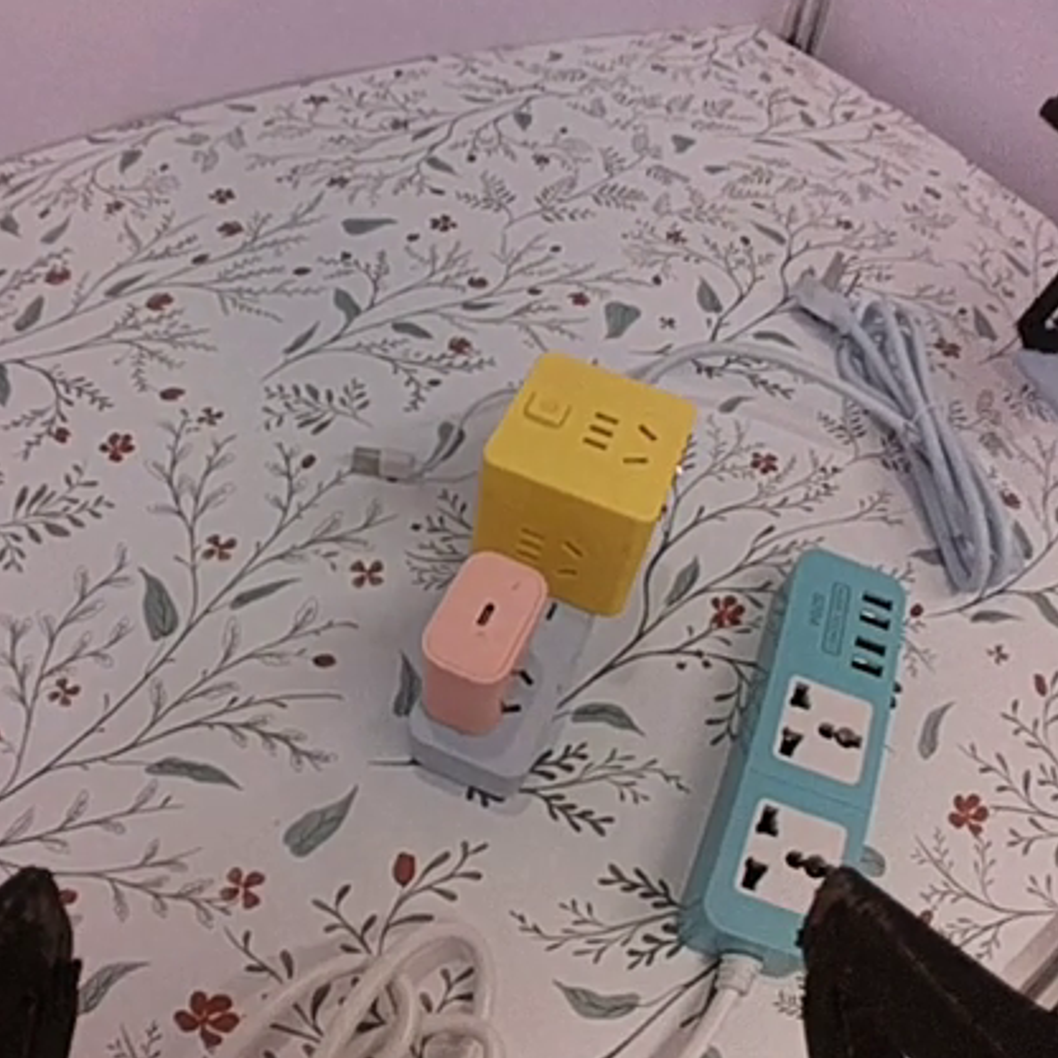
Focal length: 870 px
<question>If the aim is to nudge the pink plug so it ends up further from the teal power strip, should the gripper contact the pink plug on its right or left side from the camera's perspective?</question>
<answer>right</answer>
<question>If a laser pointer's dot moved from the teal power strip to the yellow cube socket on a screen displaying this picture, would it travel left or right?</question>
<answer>left</answer>
